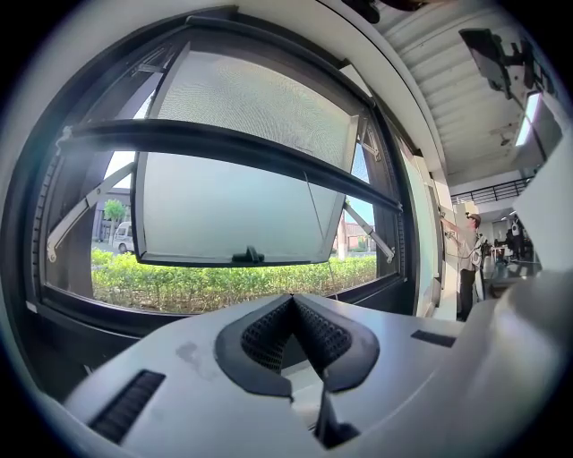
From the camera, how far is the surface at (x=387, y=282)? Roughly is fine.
That's 30 centimeters.
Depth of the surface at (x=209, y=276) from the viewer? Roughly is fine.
Somewhere near 94 centimeters.
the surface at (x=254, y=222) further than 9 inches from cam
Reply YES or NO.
YES
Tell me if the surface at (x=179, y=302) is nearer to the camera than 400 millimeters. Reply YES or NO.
NO
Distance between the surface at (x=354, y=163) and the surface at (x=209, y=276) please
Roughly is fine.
Around 122 centimeters, point to point.
